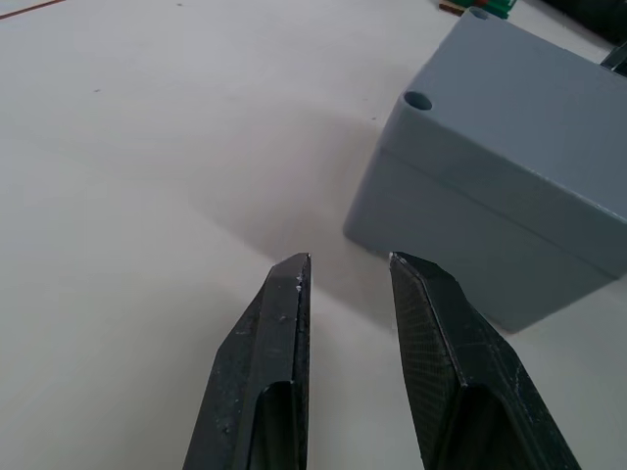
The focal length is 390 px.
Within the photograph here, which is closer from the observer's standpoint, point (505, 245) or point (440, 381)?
point (440, 381)

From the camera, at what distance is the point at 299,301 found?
0.07 m

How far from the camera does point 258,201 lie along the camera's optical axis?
143 millimetres

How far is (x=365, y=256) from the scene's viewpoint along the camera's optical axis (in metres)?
0.14

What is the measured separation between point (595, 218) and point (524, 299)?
0.123 feet

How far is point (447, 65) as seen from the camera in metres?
0.11

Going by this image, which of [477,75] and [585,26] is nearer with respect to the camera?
[477,75]

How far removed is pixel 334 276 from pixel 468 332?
0.07 m

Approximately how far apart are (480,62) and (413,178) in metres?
0.04

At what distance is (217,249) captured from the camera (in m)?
0.13

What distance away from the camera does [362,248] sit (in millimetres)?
139

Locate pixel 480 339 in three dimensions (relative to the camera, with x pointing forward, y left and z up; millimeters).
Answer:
(64, -28, -18)

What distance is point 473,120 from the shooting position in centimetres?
9.7

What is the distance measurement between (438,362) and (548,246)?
2.36 inches

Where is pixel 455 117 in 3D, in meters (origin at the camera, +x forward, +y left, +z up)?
(0.096, -0.035, 0.029)

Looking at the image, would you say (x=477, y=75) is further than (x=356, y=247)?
No

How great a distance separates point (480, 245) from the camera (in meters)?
0.11
